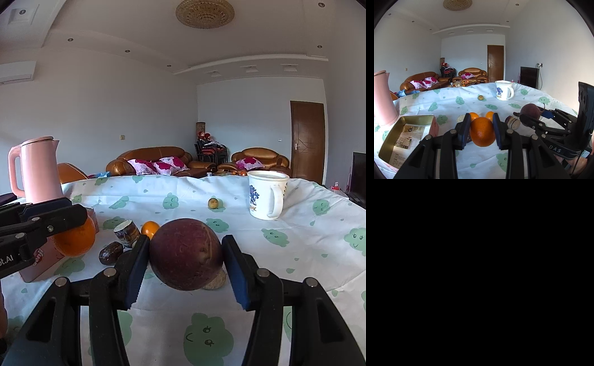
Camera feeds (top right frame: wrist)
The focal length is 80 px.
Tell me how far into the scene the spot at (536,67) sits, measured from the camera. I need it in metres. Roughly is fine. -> 1.38 metres
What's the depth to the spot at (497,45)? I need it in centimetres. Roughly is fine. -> 389 centimetres
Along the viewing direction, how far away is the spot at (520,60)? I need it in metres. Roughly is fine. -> 2.30 metres
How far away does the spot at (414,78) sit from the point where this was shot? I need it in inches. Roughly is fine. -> 81 inches
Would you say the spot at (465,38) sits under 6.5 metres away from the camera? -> Yes
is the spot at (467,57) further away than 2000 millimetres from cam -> Yes
